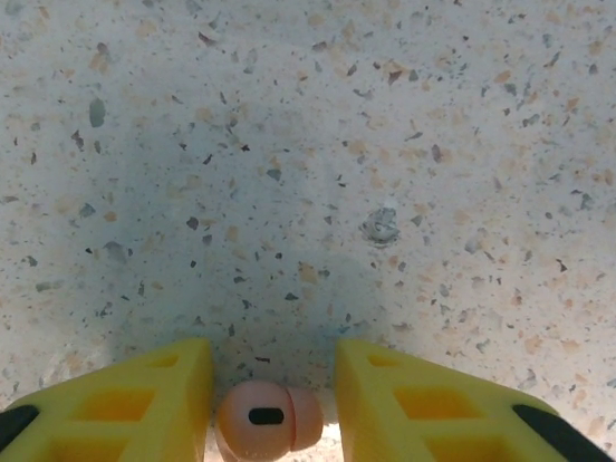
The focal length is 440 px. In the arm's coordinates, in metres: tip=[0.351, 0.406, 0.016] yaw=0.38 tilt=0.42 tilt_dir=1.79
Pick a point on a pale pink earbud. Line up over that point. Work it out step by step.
Pale pink earbud: pixel (269, 423)
Where the gripper would land: (270, 357)
Offset right in the picture ≈ -0.001 m
Offset up in the picture ≈ -0.010 m
Picture right, in the arm's axes = (cos(yaw), sin(yaw)) = (cos(0.38), sin(0.38)) = (0.929, 0.371)
Picture up, in the arm's axes = (-sin(yaw), cos(yaw)) = (-0.371, 0.929)
Move = offset right · picture right + offset up · picture up = -0.001 · (0.929, 0.371) + (-0.010) · (-0.371, 0.929) = (0.003, -0.010) m
New position = tip + move = (0.351, 0.406) + (0.003, -0.010) = (0.354, 0.396) m
Distance to move = √(0.003² + (-0.010)²) = 0.010 m
Already lined up (within 0.02 m)? 0.010 < 0.02, so yes
